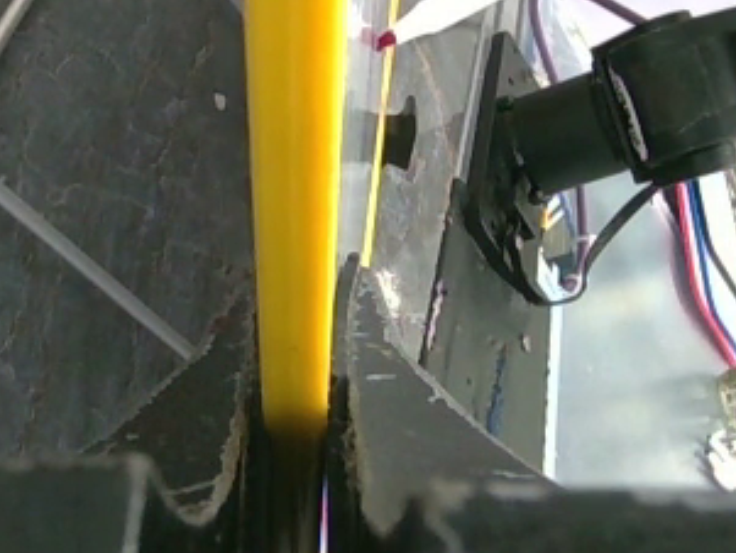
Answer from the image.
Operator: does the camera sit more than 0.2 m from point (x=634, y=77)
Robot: Yes
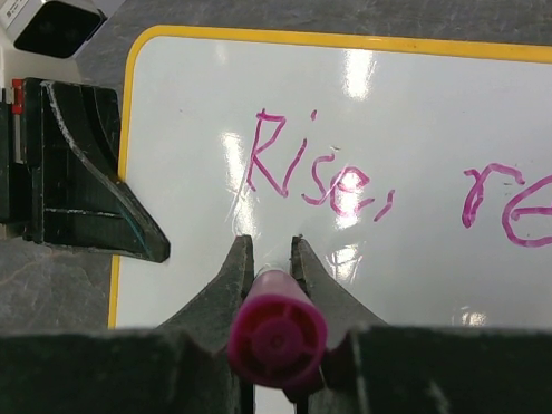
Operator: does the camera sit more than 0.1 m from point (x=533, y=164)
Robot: Yes
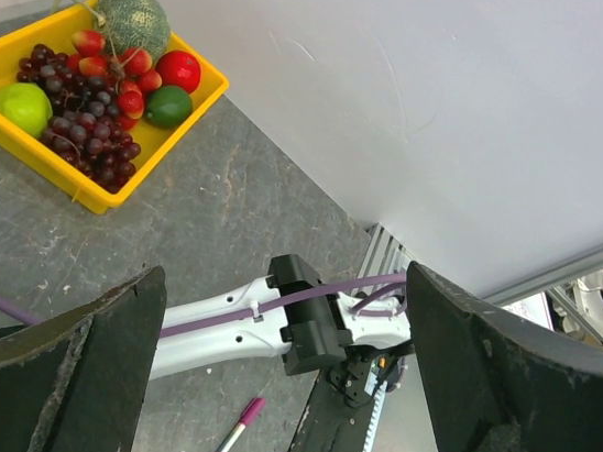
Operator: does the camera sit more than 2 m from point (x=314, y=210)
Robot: No
